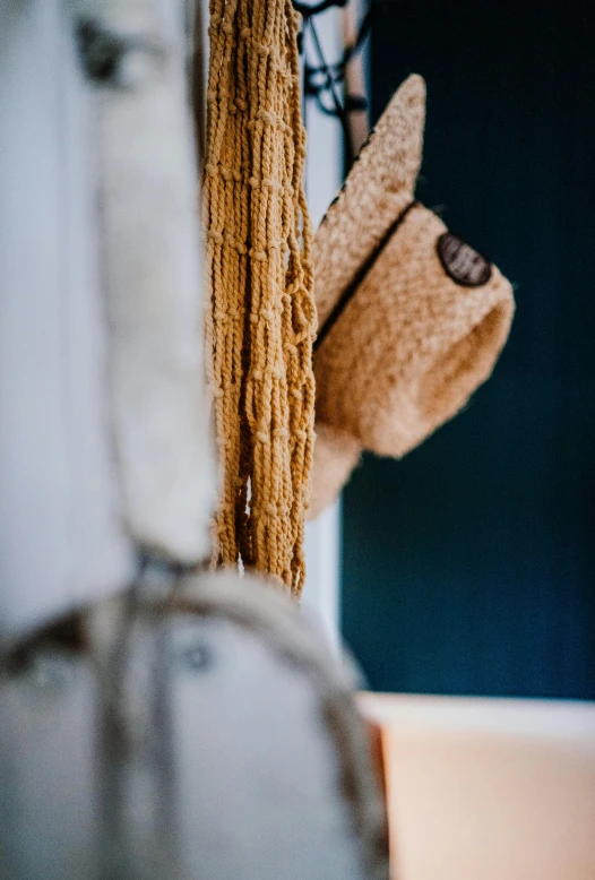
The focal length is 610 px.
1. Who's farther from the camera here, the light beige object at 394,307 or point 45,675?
For the light beige object at 394,307 versus point 45,675, the deeper object is the light beige object at 394,307.
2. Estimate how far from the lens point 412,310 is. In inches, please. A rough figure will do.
The camera sees point 412,310 at a depth of 17in.
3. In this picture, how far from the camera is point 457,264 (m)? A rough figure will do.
From the lens, point 457,264 is about 0.42m away.
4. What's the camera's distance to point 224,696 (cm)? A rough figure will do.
Point 224,696 lies at roughly 21cm from the camera.
